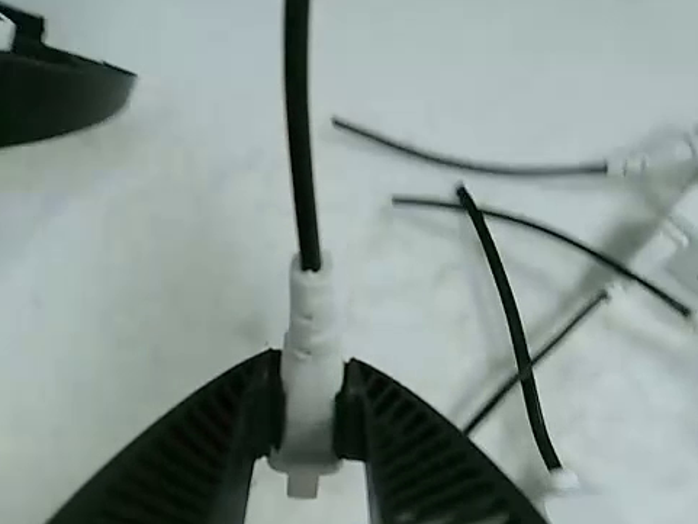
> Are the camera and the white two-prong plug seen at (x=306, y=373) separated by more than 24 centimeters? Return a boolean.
false
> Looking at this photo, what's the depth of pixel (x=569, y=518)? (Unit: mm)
It's about 221 millimeters away.
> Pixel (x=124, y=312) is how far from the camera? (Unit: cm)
About 26.9 centimeters from the camera.
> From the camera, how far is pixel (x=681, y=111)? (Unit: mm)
343 millimeters from the camera.
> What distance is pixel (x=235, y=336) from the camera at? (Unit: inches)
Approximately 10.5 inches.
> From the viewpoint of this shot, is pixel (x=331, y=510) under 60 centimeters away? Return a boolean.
true
